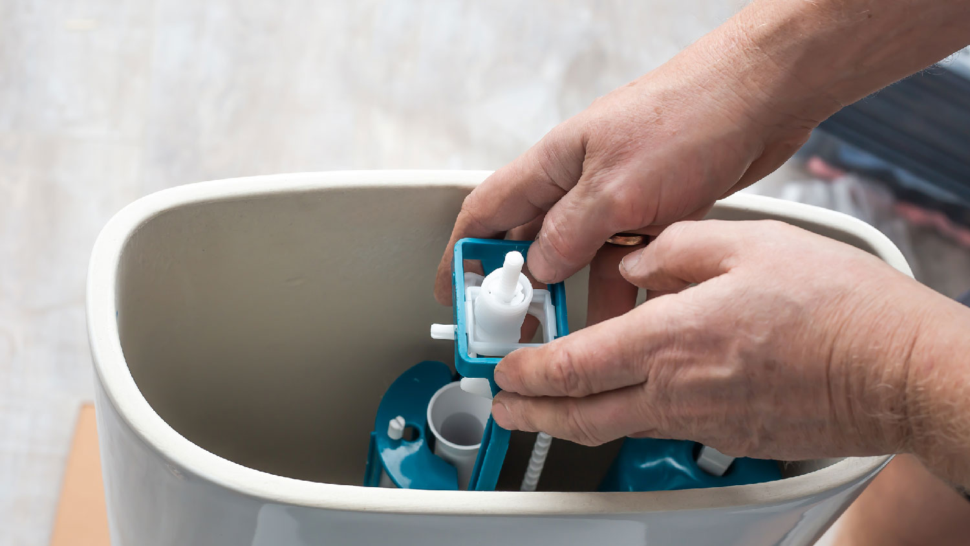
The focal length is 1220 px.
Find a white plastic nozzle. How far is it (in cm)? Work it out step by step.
Pixel: (502, 303)
Edges: (492, 341), (517, 252)
Size in pixels = √((517 - 492)² + (341 - 252)²) = 92 px
Real size ≈ 3.8 cm
Distance from the camera = focal length · real size / size in pixels = 1220 · 3.8 / 92 = 50.4 cm
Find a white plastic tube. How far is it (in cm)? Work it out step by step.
Pixel: (458, 427)
Edges: (455, 381), (463, 489)
Size in pixels = √((463 - 455)² + (489 - 381)²) = 108 px
Real size ≈ 5.4 cm
Distance from the camera = focal length · real size / size in pixels = 1220 · 5.4 / 108 = 61.0 cm
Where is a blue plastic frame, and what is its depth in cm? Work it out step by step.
Pixel: (488, 365)
Edges: (488, 489), (492, 239)
Size in pixels = √((492 - 488)² + (489 - 239)²) = 250 px
Real size ≈ 10.9 cm
Distance from the camera = focal length · real size / size in pixels = 1220 · 10.9 / 250 = 53.2 cm
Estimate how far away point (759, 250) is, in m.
0.47
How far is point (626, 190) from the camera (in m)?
0.52
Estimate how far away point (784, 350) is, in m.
0.46
